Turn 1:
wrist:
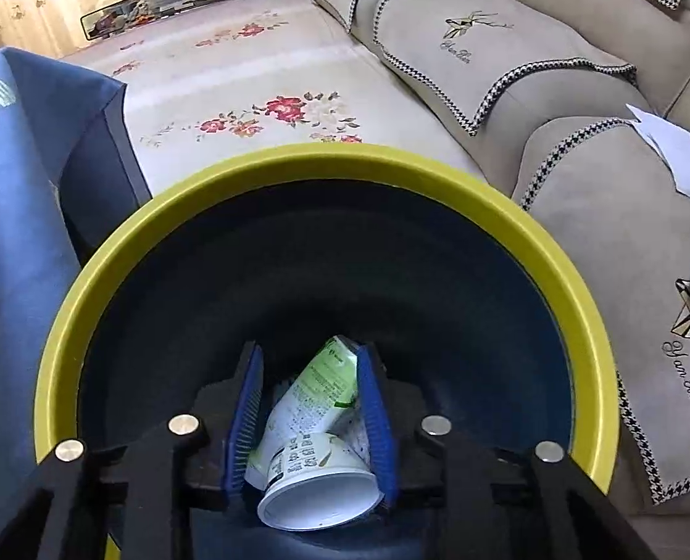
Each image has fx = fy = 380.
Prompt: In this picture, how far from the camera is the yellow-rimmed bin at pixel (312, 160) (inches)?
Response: 7.0

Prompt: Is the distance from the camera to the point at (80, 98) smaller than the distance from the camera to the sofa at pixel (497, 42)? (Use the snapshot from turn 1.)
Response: Yes

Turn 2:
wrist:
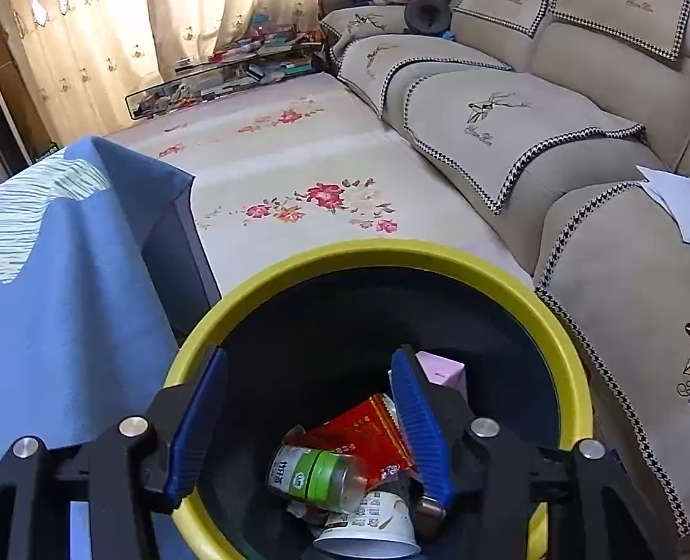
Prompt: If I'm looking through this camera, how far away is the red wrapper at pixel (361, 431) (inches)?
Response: 11.8

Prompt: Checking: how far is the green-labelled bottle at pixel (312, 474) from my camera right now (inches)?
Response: 10.6

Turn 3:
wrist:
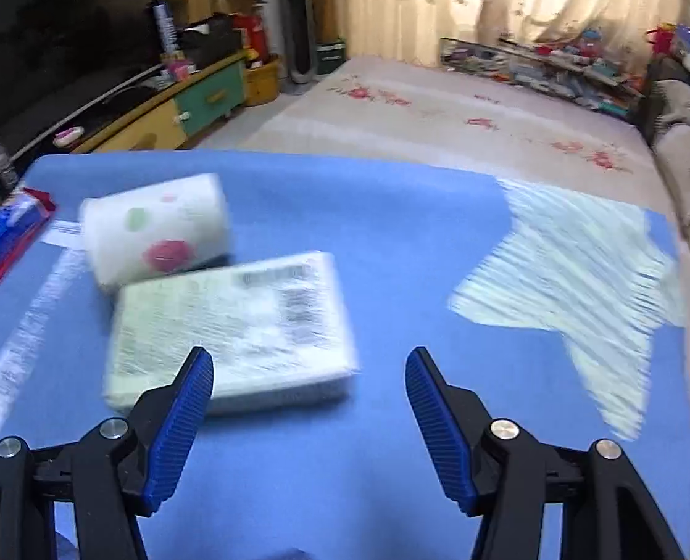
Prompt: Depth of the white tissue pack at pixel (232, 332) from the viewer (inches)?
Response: 6.7

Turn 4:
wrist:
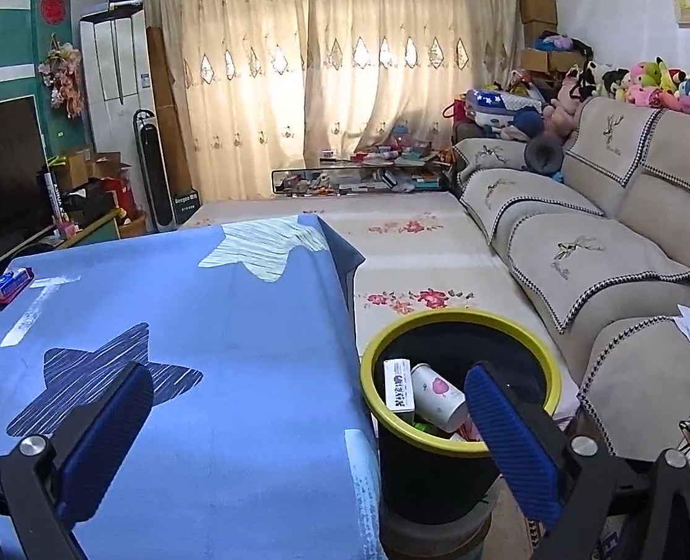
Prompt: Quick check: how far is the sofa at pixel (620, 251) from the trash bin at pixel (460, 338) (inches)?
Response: 35.6

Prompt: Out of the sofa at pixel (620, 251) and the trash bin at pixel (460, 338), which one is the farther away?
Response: sofa

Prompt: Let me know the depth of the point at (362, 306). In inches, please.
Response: 54.6

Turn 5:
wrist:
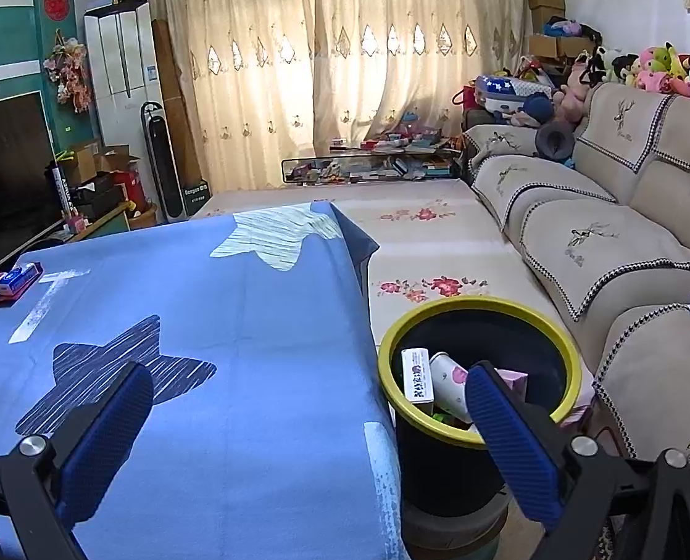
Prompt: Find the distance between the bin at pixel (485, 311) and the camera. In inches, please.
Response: 19.0

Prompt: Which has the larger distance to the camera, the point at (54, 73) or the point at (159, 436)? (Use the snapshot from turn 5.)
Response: point at (54, 73)

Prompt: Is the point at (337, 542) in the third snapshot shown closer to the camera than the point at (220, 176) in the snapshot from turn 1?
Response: Yes

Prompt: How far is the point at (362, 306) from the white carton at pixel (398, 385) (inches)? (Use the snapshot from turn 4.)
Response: 38.6

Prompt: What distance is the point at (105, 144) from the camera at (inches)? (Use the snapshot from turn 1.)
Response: 13.4

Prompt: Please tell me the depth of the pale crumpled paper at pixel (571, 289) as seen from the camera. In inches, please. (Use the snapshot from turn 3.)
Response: 8.6

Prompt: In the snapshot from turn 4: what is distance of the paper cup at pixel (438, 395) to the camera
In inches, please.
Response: 18.4

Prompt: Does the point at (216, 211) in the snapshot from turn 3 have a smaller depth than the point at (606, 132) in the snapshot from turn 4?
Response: Yes

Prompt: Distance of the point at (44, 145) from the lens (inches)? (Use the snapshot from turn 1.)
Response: 9.5

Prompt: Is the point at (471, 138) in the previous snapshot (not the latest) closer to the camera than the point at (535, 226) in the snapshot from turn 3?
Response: No

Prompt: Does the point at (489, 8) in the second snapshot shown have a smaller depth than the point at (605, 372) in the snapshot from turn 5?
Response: No

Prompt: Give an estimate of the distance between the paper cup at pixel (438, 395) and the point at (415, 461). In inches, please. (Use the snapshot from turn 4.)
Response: 4.3

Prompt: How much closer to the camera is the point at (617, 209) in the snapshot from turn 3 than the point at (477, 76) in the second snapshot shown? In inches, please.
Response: 31.0

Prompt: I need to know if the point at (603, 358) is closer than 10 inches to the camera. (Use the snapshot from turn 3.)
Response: Yes

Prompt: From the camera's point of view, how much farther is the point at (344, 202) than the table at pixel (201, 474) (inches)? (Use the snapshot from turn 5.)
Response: 79.8

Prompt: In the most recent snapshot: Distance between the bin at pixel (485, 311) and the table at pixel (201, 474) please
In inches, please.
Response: 15.4

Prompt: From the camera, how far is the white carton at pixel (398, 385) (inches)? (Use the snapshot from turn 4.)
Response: 16.0

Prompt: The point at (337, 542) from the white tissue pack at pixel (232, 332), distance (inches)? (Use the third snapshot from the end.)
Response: 4.3

